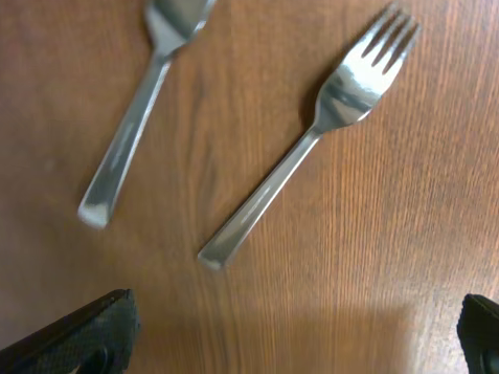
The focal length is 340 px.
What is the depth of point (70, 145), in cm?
19.5
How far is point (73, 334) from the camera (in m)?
0.069
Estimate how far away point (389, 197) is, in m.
0.203
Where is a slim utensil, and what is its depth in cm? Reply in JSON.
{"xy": [362, 79], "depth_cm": 16.7}
